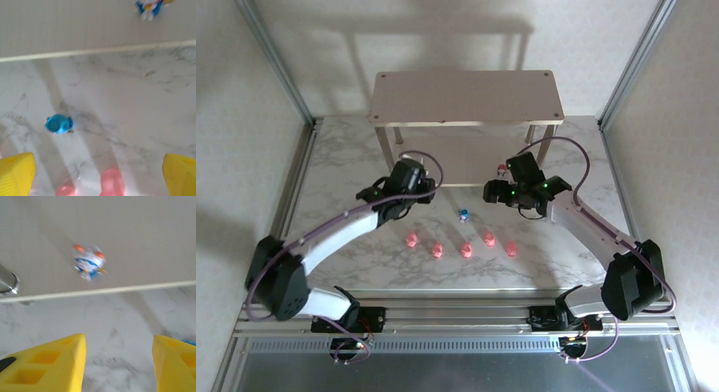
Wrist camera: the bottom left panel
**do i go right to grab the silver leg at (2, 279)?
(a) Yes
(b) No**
(b)

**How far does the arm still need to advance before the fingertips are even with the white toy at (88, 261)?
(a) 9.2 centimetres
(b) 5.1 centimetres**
(a)

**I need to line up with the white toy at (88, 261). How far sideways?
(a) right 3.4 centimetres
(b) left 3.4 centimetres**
(b)

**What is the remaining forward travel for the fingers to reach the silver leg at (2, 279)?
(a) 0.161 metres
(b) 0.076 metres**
(b)

